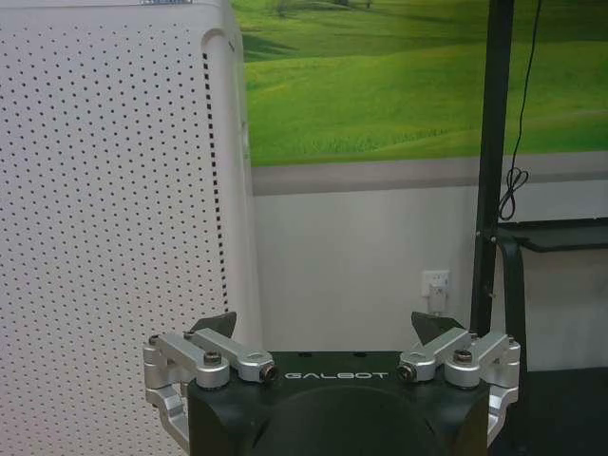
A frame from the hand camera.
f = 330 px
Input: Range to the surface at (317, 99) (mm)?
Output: Approx. 815 mm
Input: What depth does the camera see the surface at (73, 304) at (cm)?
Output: Approx. 45.6 cm
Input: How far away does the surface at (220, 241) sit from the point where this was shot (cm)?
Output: Approx. 45.2 cm
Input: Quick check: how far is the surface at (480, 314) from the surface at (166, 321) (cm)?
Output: Approx. 72.6 cm
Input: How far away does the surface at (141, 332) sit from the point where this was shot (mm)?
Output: Approx. 469 mm
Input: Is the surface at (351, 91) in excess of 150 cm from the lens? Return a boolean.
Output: False
